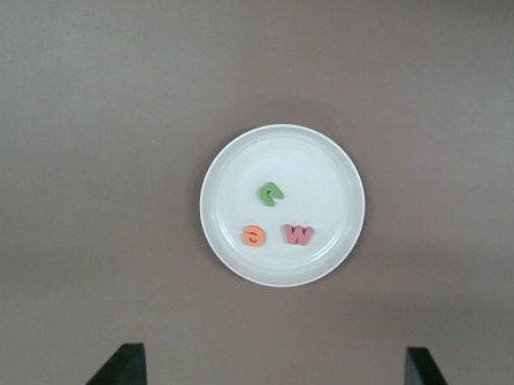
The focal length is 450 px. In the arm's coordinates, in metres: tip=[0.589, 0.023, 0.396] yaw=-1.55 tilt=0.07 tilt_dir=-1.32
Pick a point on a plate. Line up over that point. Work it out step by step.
Plate: pixel (281, 205)
Where the gripper would land: (275, 211)
Gap right in the image ≈ 0.006 m
Gap up in the image ≈ 0.008 m
Image right, in the arm's axes = (cos(yaw), sin(yaw)) = (cos(-1.55), sin(-1.55)) = (0.021, -1.000)
Image up, in the arm's axes = (-sin(yaw), cos(yaw)) = (1.000, 0.021)
Move = gap right × image right + gap up × image up = 0.006 × (0.021, -1.000) + 0.008 × (1.000, 0.021) = (0.008, -0.006) m
Goal = tip + move = (0.589, 0.023) + (0.008, -0.006) = (0.597, 0.017) m
Distance to move = √(0.008² + (-0.006)²) = 0.010 m
Lined up already (within 0.02 m)? 0.010 < 0.02, so yes
